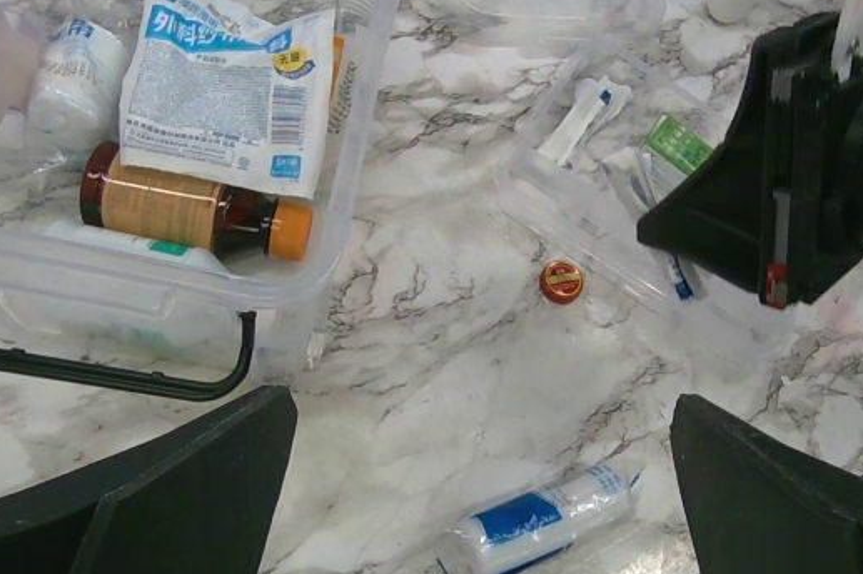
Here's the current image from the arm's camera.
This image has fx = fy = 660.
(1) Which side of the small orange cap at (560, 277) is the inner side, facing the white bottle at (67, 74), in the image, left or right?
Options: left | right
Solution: left
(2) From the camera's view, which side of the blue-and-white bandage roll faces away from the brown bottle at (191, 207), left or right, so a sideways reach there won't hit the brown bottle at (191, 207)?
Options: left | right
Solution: right
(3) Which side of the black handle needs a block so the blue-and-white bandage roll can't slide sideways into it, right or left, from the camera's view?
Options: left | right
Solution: right
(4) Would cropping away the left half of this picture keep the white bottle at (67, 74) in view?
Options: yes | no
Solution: no
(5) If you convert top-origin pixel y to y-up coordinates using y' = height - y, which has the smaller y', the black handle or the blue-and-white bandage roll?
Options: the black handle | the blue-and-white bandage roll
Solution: the blue-and-white bandage roll
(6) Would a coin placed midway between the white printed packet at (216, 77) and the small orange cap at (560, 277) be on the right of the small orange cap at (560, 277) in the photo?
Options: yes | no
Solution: no
